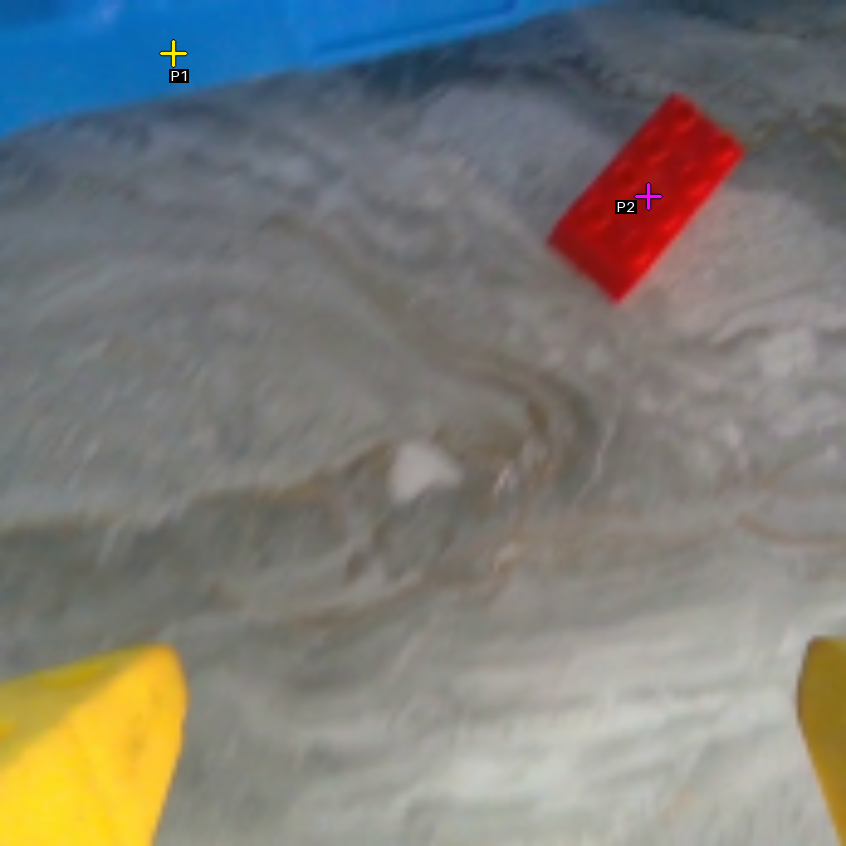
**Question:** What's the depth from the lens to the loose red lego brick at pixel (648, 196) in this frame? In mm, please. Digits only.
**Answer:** 218

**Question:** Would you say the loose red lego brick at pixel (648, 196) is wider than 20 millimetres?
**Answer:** yes

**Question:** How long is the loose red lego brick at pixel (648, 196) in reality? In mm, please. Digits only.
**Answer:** 65

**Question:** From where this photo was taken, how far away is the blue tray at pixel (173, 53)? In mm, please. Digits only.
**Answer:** 181

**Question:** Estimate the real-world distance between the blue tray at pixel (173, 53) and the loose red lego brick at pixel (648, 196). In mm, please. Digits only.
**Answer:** 142

